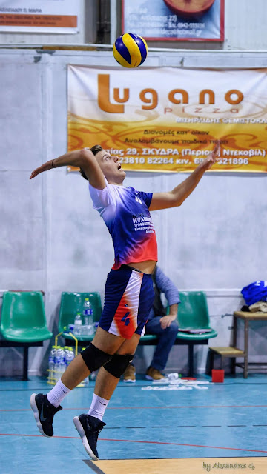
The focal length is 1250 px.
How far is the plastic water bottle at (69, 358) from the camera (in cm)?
1599.3
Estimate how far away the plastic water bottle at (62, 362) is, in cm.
1597.9
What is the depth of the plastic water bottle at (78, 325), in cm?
1617.1
